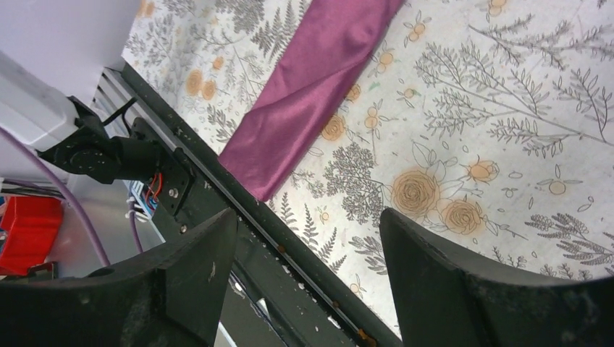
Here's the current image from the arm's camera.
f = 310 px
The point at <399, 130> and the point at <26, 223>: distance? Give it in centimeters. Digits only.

78.3

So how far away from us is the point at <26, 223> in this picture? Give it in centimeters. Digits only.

65.0

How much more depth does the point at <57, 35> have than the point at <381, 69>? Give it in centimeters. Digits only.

27.1

